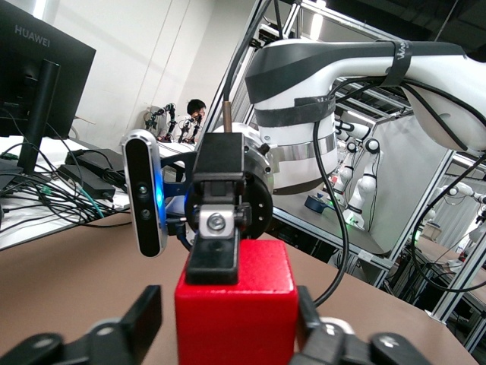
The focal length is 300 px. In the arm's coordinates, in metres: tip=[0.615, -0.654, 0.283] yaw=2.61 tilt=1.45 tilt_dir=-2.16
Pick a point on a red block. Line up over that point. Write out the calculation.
Red block: at (235, 305)
Spot straight below the gripper: (227, 297)
Gap right in the picture ~ -0.001 m
Gap up in the picture ~ -0.032 m
Picture right, in the arm's axes = (cos(yaw), sin(yaw)) = (cos(2.61), sin(2.61)) = (-0.862, 0.507)
Picture up, in the arm's axes = (-sin(yaw), cos(yaw)) = (-0.507, -0.862)
Move = gap right * picture right + gap up * picture up = -0.001 * (-0.862, 0.507) + (-0.032) * (-0.507, -0.862) = (0.017, 0.027) m
Target = tip + move = (0.615, -0.654) + (0.017, 0.027) = (0.632, -0.627) m
Distance to move = sqrt(0.017**2 + 0.027**2) = 0.032 m
Lined up before the move (within 0.02 m)? 0.032 >= 0.02, so no
